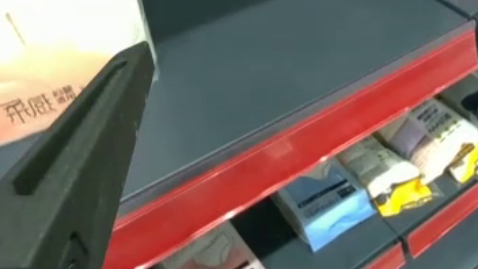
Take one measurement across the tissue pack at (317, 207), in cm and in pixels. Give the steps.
Physical span ≈ 12.5 cm
Edges: (291, 224), (357, 182)
Span in the image = √((357 − 291)² + (224 − 182)²) = 78 px
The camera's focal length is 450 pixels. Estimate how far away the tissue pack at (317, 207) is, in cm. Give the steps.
Depth = focal length × physical span / span in the image = 450 × 12.5 / 78 = 72.1 cm
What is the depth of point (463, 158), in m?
0.759
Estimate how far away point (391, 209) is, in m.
0.732
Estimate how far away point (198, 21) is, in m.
0.428
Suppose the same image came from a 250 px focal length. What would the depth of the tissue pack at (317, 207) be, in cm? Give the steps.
Depth = focal length × physical span / span in the image = 250 × 12.5 / 78 = 40.1 cm
